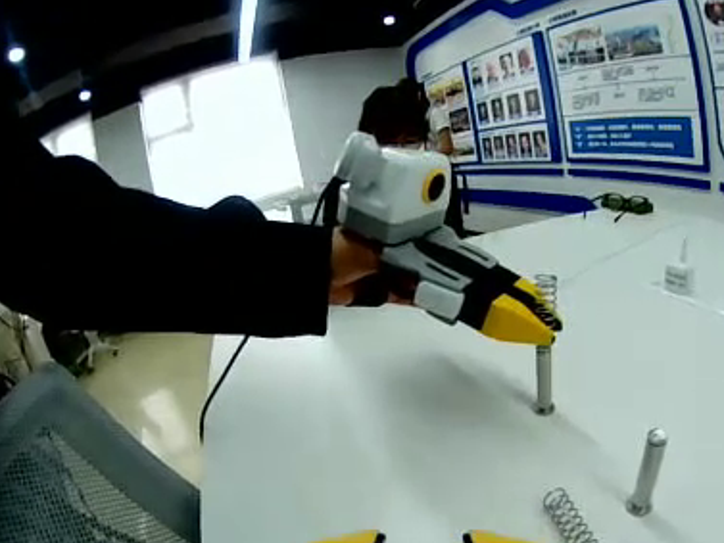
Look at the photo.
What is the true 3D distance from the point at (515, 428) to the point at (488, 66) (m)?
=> 3.63 m
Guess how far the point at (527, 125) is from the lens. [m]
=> 2.93 m
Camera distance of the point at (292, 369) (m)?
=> 0.45 m
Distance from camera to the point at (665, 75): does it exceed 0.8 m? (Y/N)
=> Y
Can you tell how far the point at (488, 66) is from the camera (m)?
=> 3.16 m
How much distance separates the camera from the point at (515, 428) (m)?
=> 0.27 m
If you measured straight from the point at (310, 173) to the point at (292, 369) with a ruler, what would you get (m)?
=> 4.31 m
